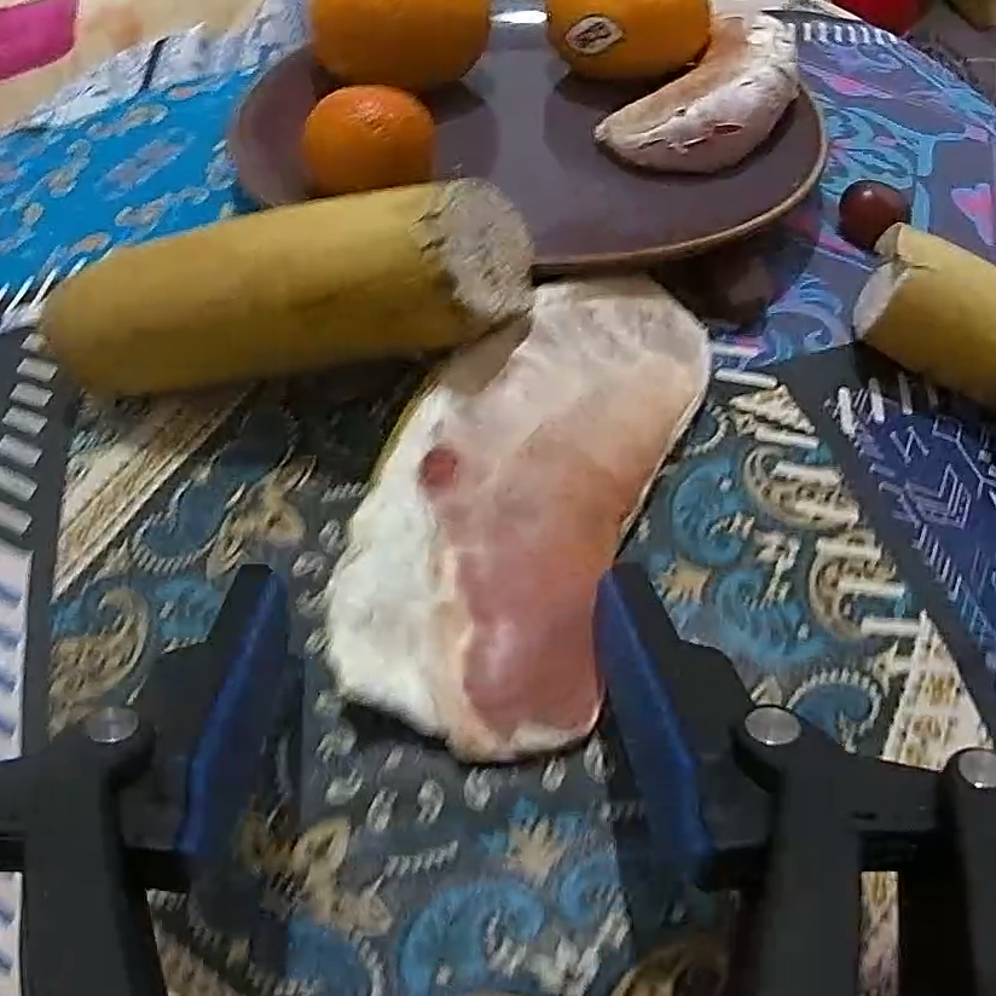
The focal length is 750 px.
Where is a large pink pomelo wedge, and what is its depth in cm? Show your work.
Location: (527, 509)
Edges: (381, 460), (621, 541)
Size in pixels = sqrt((621 - 381)**2 + (541 - 460)**2) = 253 px
True size ~ 4.7 cm
Distance = focal length * true size / size in pixels = 750 * 4.7 / 253 = 13.9 cm
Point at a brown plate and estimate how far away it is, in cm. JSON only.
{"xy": [698, 195], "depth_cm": 20.2}
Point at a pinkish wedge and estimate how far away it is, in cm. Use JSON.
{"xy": [704, 110], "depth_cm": 19.8}
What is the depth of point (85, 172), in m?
0.247
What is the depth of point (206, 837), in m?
0.064
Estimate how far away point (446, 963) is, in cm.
9.0
